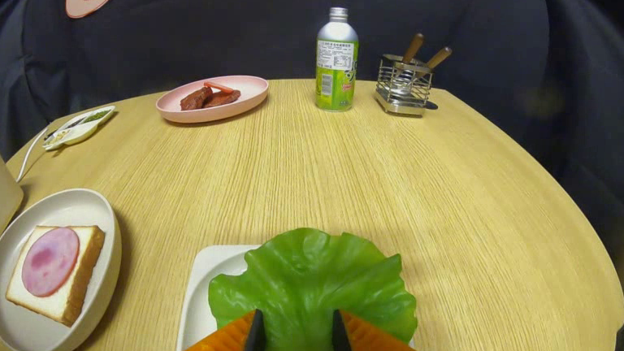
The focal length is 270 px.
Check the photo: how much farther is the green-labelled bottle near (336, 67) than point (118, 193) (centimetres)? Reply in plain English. Behind point (118, 193), at a greater camera distance, sits the green-labelled bottle near (336, 67), by 12.9 centimetres.
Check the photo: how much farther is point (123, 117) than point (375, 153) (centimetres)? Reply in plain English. Behind point (375, 153), at a greater camera distance, sits point (123, 117), by 12.7 centimetres.
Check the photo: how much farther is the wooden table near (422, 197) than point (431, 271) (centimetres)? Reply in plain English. Behind point (431, 271), at a greater camera distance, sits the wooden table near (422, 197), by 7.9 centimetres.
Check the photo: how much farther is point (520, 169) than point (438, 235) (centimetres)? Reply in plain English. Behind point (438, 235), at a greater camera distance, sits point (520, 169), by 10.9 centimetres.
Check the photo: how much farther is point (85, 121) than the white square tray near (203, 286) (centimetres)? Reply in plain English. Behind the white square tray near (203, 286), at a greater camera distance, sits point (85, 121), by 25.7 centimetres.
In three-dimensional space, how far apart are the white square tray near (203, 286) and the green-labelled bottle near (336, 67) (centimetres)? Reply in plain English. The distance of the white square tray near (203, 286) from the green-labelled bottle near (336, 67) is about 36.2 centimetres.
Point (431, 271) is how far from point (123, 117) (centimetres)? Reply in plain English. Between point (123, 117) and point (431, 271), the distance is 60.1 centimetres.
